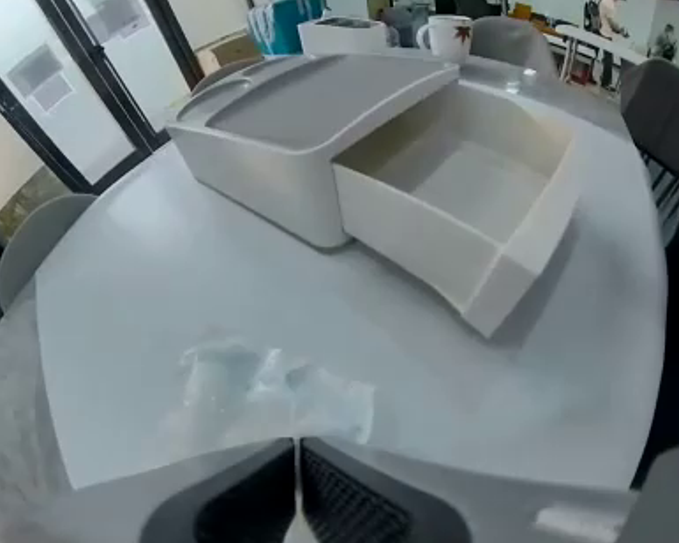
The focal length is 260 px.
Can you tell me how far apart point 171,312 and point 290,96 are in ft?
0.682

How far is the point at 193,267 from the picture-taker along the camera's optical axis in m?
0.210

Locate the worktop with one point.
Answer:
(563, 392)

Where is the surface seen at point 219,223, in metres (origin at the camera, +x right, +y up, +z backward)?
(-0.112, 0.049, -0.237)

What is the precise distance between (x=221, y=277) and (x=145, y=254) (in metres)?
0.113

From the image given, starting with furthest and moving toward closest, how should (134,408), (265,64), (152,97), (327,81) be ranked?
(152,97) > (265,64) > (327,81) > (134,408)

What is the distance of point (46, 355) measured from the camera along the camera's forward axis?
0.174 meters

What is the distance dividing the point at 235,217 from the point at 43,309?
0.975 feet

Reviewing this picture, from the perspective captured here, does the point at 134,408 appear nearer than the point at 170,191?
Yes

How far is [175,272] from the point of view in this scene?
0.210 meters

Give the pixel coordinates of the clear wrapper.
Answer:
(274,383)

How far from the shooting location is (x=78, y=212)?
0.319m

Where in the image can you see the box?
(505, 268)

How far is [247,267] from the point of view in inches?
7.90

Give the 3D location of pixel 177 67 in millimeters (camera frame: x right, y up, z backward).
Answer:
(-1400, 1967, -1913)

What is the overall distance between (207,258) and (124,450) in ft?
0.553

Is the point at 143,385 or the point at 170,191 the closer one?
the point at 143,385

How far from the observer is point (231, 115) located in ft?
0.662

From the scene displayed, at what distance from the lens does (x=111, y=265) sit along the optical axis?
9.18 inches

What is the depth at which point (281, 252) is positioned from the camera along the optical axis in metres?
0.204
